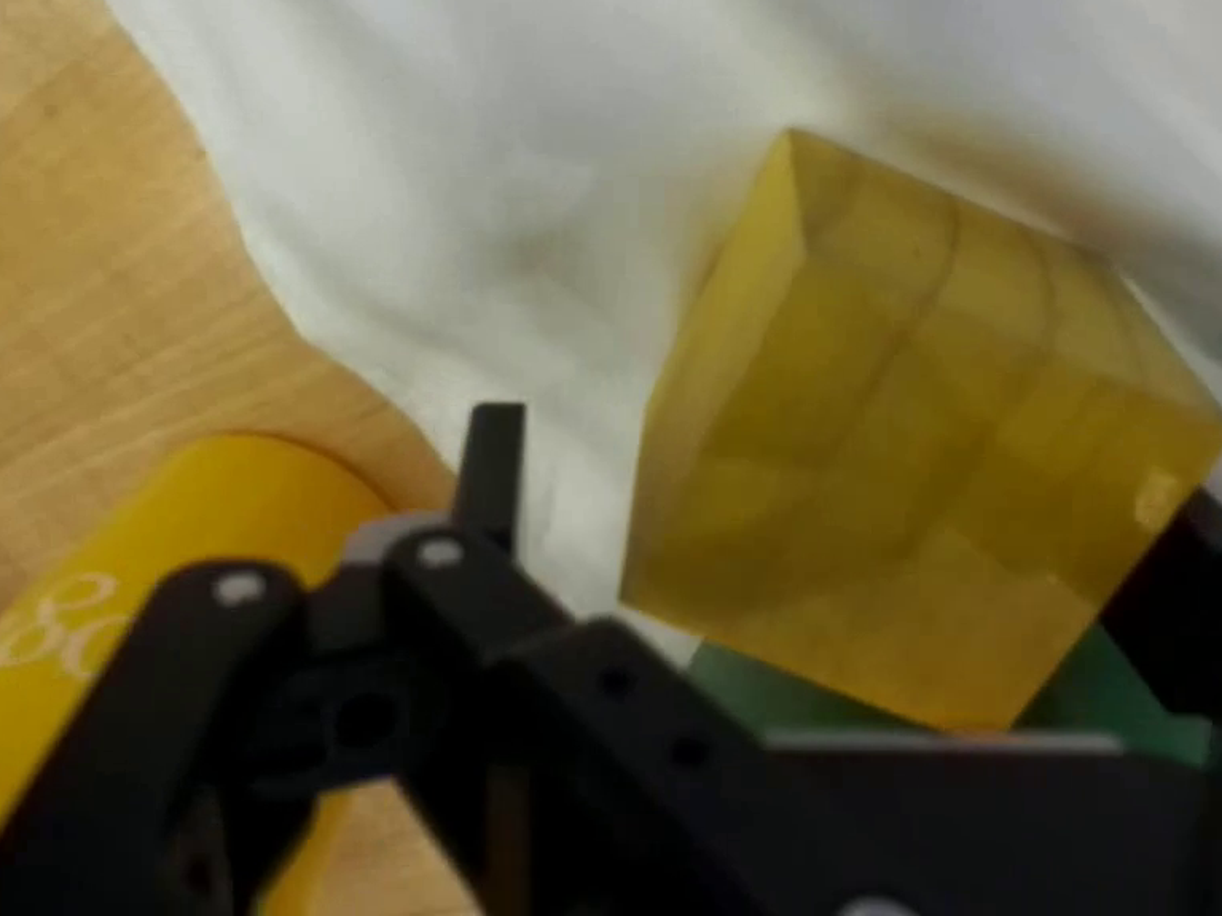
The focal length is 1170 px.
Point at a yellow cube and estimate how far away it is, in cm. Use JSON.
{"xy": [924, 422], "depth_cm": 12.1}
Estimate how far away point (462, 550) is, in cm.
11.8
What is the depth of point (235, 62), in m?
0.175
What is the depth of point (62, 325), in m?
0.218
